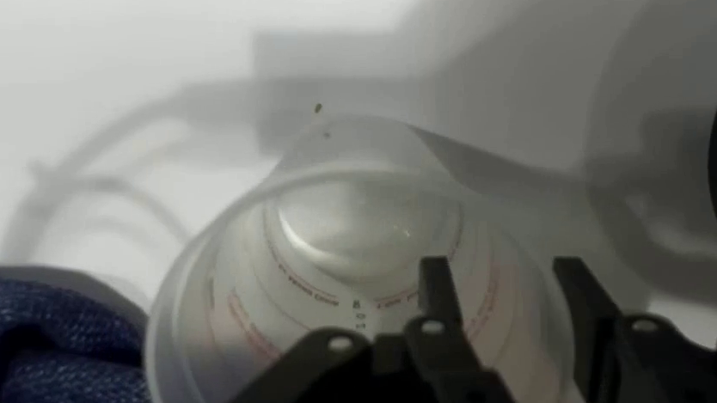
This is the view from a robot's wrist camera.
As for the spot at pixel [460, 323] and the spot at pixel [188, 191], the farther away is the spot at pixel [188, 191].
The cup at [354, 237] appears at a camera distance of 0.222 m.
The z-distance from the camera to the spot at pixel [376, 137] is 0.208 m.
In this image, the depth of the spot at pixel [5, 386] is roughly 0.218 m.
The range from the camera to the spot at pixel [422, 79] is 0.224 m.
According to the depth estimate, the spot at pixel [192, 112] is 0.228 m from the camera.
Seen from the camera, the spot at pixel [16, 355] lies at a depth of 0.218 m.
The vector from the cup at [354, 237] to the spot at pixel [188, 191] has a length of 0.066 m.
